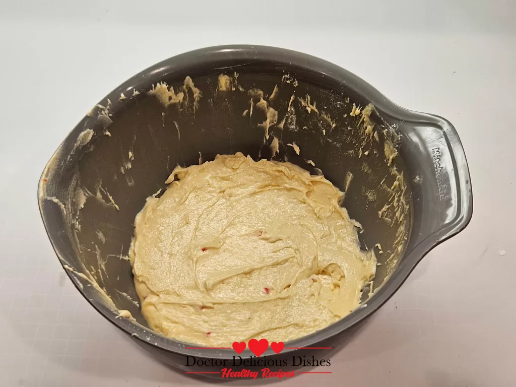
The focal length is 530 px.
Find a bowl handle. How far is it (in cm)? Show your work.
Position in the image: (435, 181)
Edge pixels: (431, 115), (439, 242)
Span in the image = √((439 - 431)² + (242 - 115)²) = 127 px
Actual span ≈ 7.8 cm
Distance = focal length × actual span / span in the image = 530 × 7.8 / 127 = 32.6 cm
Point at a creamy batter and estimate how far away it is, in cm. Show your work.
Position in the image: (248, 254)
Edge pixels: (130, 254), (371, 252)
Span in the image = √((371 - 130)² + (254 - 252)²) = 241 px
Actual span ≈ 18.4 cm
Distance = focal length × actual span / span in the image = 530 × 18.4 / 241 = 40.5 cm
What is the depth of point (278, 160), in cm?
45.6
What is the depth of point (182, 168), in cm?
44.3
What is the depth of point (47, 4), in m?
0.54
